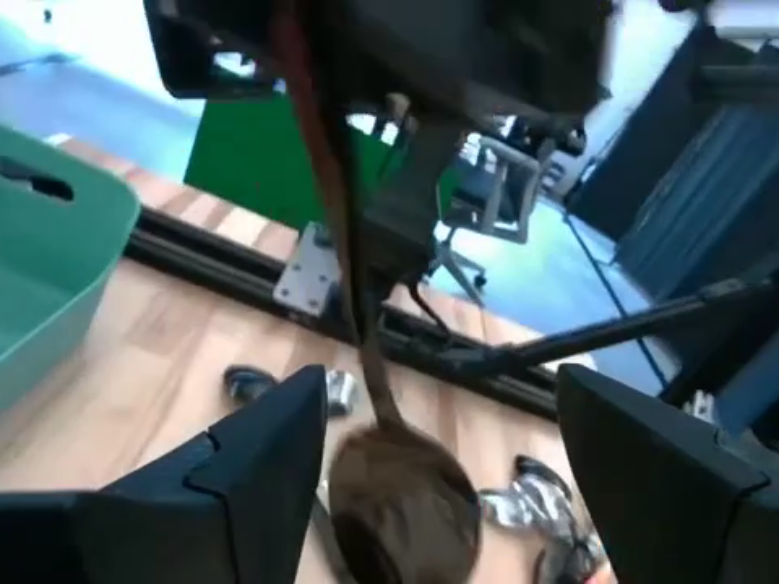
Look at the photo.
**Question:** Compute the distance from the fingertips to the teal bin seen at (2, 219). A rough figure will do.
**Answer:** 432 millimeters.

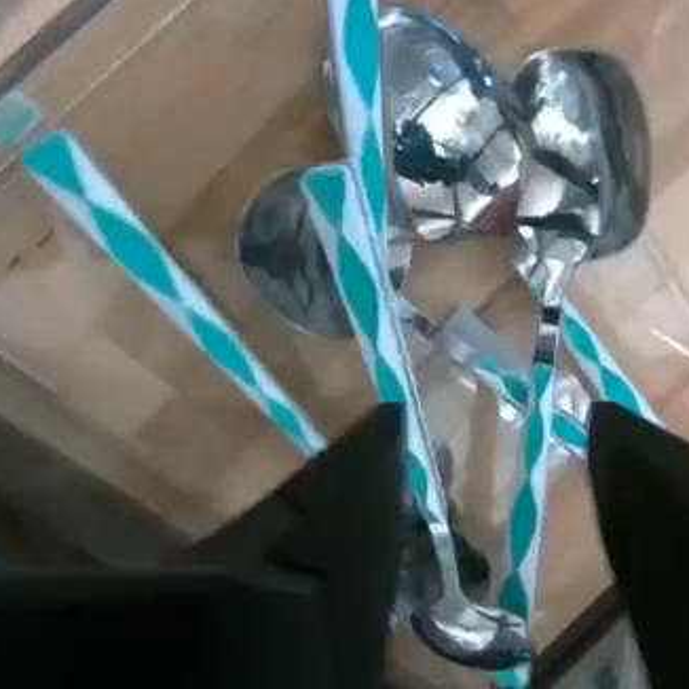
**Question:** Compute the distance from the fingertips to the teal-and-white striped spoon handle seen at (60, 163). A rough figure will do.
**Answer:** 111 millimeters.

